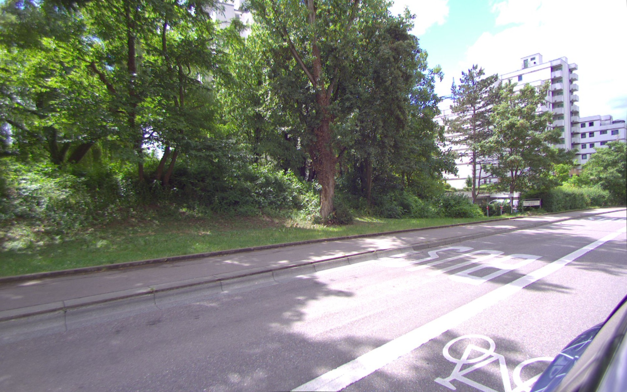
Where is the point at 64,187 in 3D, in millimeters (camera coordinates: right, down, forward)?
(-8783, -162, 11649)

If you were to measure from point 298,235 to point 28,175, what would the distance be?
30.9 feet

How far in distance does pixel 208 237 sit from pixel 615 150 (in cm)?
4956

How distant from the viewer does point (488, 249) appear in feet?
28.8

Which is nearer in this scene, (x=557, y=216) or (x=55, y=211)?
(x=55, y=211)

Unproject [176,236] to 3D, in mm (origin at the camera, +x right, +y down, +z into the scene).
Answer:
(-3911, 1271, 9556)

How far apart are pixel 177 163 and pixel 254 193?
3839 mm

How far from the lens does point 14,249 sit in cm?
786

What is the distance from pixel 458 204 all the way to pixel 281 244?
16.5 meters

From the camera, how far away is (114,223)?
33.6 feet

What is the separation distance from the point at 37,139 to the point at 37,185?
999 cm

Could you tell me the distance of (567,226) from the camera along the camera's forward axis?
14.9 m

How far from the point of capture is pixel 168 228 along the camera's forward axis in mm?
10521

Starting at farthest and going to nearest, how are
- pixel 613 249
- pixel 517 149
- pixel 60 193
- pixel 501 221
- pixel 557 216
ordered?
pixel 517 149
pixel 557 216
pixel 501 221
pixel 60 193
pixel 613 249

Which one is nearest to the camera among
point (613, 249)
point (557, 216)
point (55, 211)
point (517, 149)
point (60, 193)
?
point (613, 249)

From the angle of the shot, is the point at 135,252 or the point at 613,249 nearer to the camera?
the point at 135,252

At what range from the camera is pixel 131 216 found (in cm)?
1095

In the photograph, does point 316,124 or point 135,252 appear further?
point 316,124

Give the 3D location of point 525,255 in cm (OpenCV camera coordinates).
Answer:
(520, 148, 781)

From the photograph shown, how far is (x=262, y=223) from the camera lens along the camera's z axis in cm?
1256

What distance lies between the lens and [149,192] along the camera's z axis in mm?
12641

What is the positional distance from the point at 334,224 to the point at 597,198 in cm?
3630

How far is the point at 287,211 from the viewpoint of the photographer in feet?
46.8
